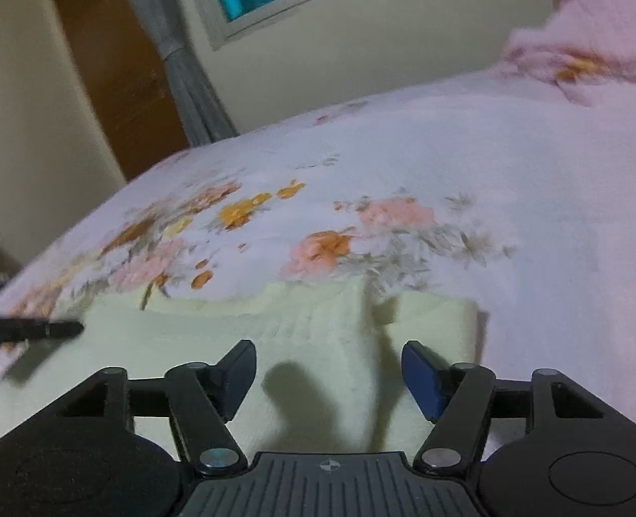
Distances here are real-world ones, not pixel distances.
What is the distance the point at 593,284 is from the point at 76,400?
19.0cm

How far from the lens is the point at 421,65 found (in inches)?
51.70

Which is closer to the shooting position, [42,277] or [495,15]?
[42,277]

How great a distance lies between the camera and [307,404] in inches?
5.06

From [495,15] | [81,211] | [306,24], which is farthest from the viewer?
[81,211]

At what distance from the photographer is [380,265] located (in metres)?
0.209

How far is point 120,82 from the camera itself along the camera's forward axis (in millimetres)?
1880

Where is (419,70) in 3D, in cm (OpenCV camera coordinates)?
(39.6, -75.0, 132.7)

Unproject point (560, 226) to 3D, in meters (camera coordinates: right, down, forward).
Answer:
(0.132, -0.017, 0.175)

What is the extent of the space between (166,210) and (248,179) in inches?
5.50

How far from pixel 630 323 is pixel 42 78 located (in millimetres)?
2865

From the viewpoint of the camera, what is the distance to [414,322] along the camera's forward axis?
0.463ft

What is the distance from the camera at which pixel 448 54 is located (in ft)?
4.088

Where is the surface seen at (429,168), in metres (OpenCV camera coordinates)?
(0.094, -0.076, 0.303)

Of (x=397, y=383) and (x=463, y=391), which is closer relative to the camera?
(x=463, y=391)

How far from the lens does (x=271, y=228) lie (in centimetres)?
31.7

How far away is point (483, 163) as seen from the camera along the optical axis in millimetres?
275

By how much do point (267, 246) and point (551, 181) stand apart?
0.214 m

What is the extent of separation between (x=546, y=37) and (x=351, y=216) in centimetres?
47.0

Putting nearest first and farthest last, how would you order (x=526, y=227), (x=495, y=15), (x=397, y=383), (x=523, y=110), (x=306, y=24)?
(x=397, y=383)
(x=526, y=227)
(x=523, y=110)
(x=495, y=15)
(x=306, y=24)

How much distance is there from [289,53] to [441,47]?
2.179 ft

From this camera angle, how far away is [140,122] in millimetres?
2000

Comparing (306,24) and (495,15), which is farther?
(306,24)
